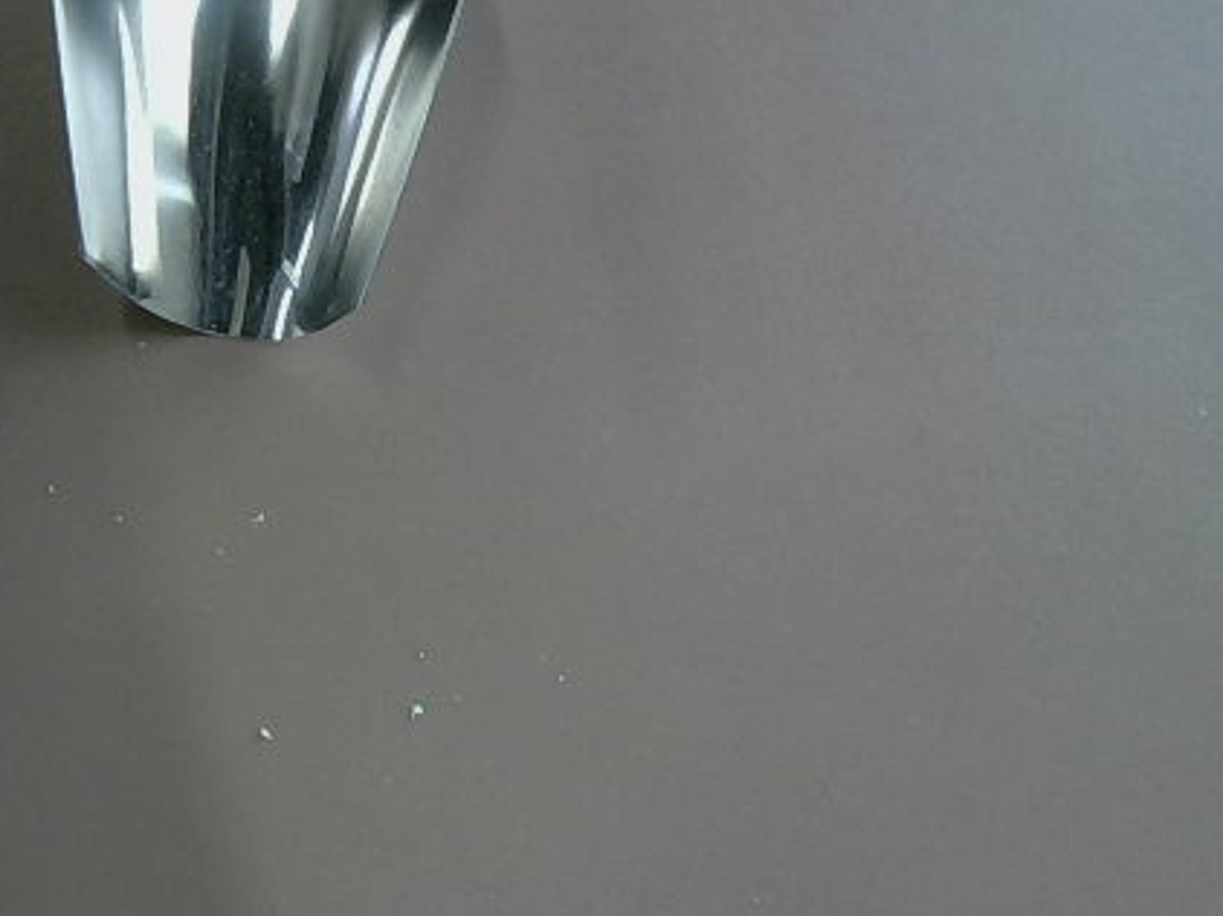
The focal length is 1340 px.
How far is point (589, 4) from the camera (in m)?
0.339
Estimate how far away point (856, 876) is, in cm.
35.0
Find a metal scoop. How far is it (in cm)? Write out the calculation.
Position in the image: (262, 27)
Opposite edges: (56, 52), (447, 52)
Size in the image = 447 - 56 = 391 px
Actual size ≈ 8.8 cm
Depth = focal length × actual size / size in the image = 1340 × 8.8 / 391 = 30.2 cm
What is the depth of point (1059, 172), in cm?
34.6
